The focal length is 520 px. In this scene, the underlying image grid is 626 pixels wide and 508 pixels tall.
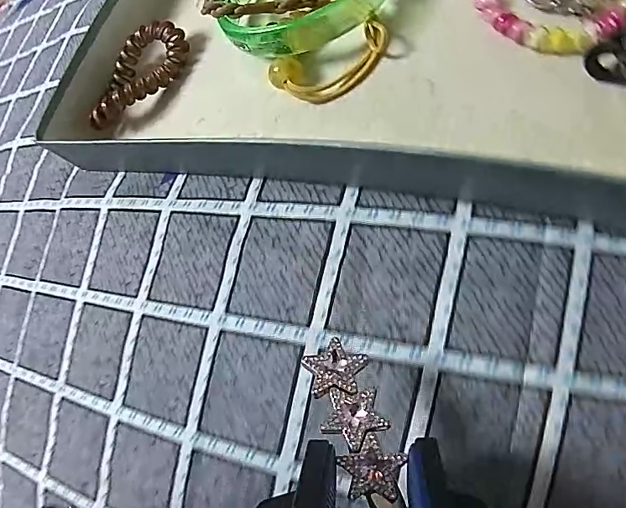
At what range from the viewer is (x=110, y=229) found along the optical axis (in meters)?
0.217

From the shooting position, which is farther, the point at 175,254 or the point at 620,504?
the point at 175,254

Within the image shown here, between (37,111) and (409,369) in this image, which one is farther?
(37,111)

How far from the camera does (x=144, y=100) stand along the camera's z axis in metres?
0.233

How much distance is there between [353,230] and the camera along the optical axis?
0.552 feet

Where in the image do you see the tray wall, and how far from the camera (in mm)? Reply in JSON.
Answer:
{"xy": [466, 192], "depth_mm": 147}

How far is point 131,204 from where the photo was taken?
8.44 inches

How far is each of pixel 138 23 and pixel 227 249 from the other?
15.1 cm

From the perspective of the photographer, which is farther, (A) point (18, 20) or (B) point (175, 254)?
(A) point (18, 20)

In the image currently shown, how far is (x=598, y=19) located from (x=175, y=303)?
0.607 feet

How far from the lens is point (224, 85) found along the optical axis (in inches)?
8.35

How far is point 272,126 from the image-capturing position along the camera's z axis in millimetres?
194

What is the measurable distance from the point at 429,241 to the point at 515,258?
2.7 centimetres

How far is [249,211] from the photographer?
7.39 inches

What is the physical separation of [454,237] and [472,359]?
1.49 inches

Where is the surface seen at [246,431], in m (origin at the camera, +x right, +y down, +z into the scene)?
(-0.023, 0.057, 0.161)

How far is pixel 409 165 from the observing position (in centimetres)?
14.1

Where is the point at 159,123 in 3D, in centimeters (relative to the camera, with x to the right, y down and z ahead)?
(-6.9, -6.0, 22.2)
